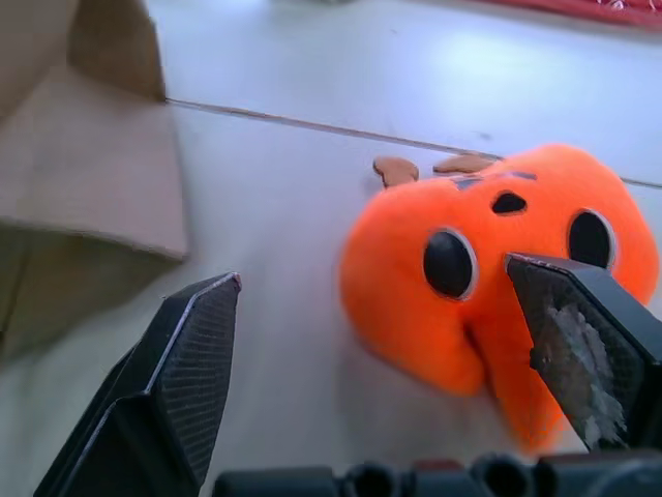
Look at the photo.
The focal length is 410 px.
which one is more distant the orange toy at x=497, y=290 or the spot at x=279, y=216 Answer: the spot at x=279, y=216
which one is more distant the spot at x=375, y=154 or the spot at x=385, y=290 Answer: the spot at x=375, y=154
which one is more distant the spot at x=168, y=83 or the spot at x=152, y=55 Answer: the spot at x=168, y=83
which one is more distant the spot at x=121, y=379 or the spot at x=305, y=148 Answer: the spot at x=305, y=148
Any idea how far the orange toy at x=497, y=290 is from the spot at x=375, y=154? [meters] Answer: ~0.105 meters
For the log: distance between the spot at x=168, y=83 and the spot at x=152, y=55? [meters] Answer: ~0.034 meters
